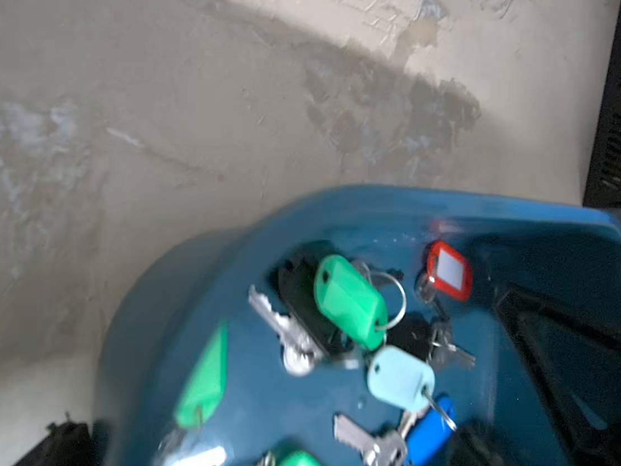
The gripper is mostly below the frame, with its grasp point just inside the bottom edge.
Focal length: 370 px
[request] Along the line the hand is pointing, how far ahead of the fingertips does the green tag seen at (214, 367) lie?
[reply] About 0.035 m.
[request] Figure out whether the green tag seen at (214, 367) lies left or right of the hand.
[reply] Looks like left.
